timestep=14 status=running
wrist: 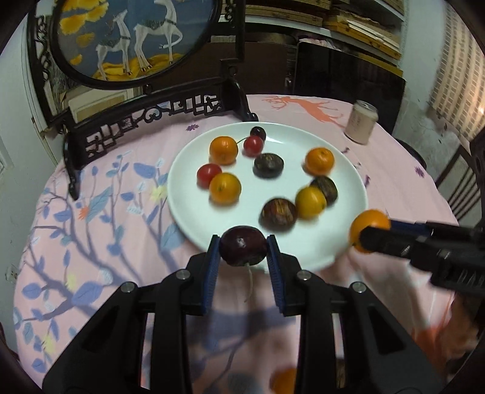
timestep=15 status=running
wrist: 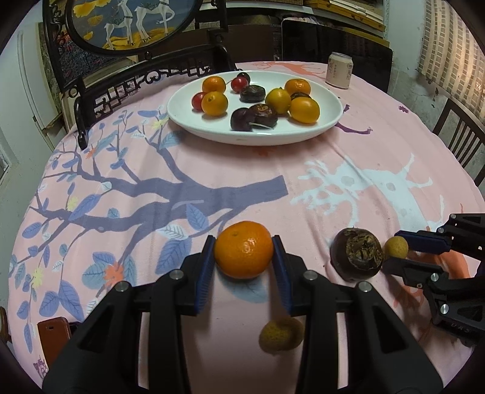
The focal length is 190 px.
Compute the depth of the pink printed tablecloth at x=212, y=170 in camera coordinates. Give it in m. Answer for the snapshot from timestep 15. 0.185
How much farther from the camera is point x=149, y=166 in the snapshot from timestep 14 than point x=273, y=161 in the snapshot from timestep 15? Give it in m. 0.077
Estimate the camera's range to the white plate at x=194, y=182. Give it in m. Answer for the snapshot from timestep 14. 0.237
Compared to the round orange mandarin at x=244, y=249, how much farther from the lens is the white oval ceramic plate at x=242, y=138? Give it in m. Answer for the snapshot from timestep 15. 0.069
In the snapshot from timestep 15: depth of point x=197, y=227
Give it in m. 0.145
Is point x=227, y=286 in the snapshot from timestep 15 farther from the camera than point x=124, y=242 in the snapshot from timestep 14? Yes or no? No.
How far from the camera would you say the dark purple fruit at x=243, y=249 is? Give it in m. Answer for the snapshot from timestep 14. 0.104
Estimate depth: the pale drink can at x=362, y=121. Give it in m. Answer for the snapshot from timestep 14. 0.320
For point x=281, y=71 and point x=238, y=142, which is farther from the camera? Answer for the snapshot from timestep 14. point x=281, y=71
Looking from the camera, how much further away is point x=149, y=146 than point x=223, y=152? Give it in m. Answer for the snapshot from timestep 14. 0.057
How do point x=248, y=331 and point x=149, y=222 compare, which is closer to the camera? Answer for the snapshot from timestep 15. point x=248, y=331
